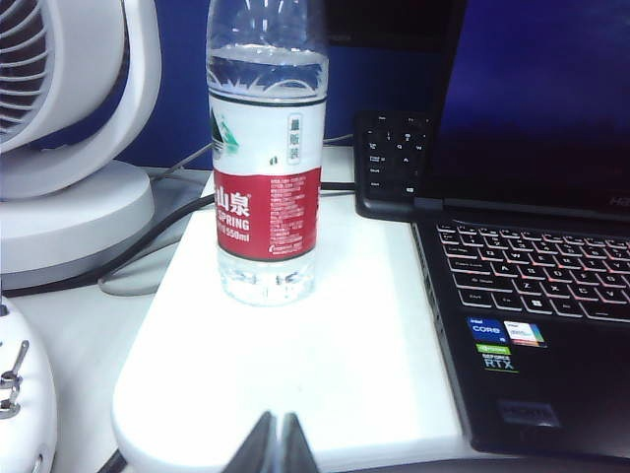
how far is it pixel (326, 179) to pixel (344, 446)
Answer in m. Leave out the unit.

0.316

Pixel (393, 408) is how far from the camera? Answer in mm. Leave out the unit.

217

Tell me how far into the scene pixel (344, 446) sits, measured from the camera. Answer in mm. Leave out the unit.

197

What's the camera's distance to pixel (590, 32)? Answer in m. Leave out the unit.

0.304

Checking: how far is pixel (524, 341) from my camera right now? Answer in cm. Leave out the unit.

24.1

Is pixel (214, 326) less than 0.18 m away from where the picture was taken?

No

